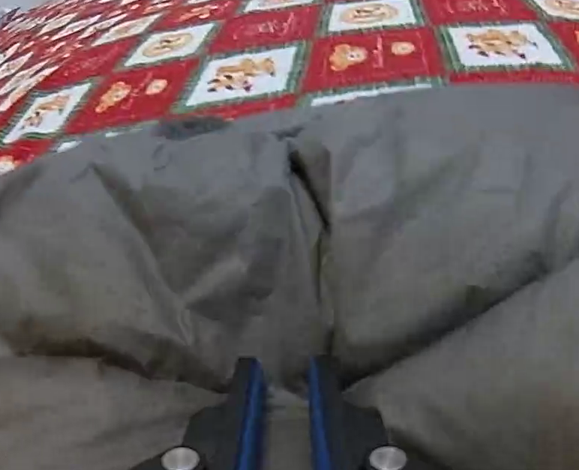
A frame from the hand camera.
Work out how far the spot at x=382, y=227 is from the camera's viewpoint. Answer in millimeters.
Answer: around 129 millimeters
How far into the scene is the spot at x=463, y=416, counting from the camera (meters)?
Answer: around 0.086 meters
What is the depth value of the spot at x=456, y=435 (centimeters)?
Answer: around 8.5 centimeters
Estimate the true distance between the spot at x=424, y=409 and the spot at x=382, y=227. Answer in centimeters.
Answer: around 5.4 centimeters
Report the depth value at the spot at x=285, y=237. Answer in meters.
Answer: around 0.134 meters
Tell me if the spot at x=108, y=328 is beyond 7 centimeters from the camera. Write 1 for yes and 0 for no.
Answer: 1
